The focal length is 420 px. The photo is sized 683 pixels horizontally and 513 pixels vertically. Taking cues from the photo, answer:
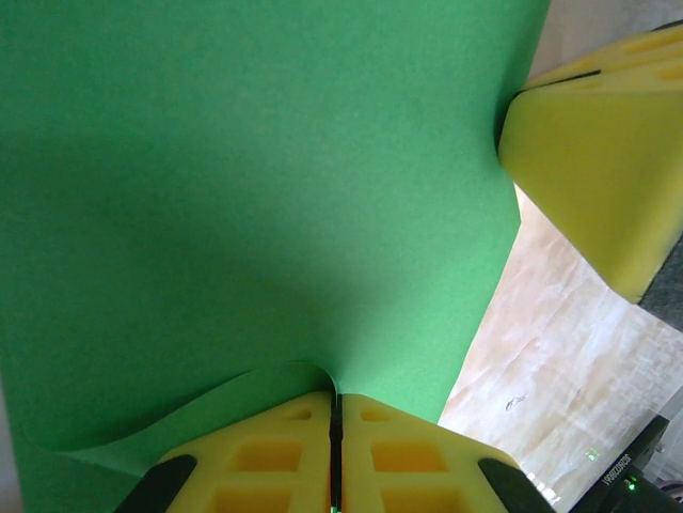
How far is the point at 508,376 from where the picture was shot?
0.499ft

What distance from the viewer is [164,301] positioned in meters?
0.064

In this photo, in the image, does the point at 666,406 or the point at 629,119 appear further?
the point at 666,406

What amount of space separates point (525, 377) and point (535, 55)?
0.391 feet

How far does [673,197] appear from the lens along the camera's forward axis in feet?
0.197

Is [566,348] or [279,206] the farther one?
[566,348]

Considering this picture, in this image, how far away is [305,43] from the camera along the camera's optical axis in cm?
6.0

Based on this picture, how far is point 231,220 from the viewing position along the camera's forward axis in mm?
65

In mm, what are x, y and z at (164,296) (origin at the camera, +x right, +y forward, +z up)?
(-26, 64, -6)

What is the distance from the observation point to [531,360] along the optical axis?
15.9 centimetres

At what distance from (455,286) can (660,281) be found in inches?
1.81

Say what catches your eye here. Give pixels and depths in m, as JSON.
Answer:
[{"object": "green sheet", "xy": [247, 203], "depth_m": 0.066}]

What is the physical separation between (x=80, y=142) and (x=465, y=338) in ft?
0.347

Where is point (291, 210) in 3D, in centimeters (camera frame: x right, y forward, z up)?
(-0.7, 7.0, 0.8)

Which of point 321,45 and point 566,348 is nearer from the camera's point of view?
point 321,45

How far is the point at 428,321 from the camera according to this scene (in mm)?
107

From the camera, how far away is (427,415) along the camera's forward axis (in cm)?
12.6

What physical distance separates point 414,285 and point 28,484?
0.078 meters
